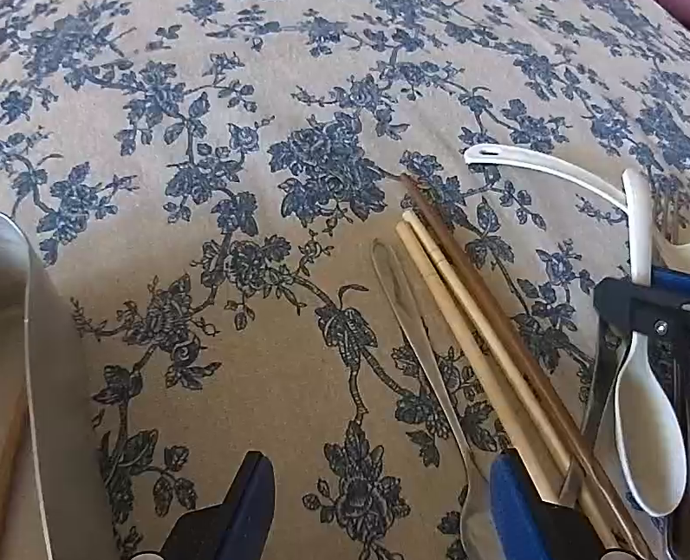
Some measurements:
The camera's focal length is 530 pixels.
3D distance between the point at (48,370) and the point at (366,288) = 0.117 metres
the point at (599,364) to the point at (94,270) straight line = 0.202 metres
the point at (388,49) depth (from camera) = 0.298 metres
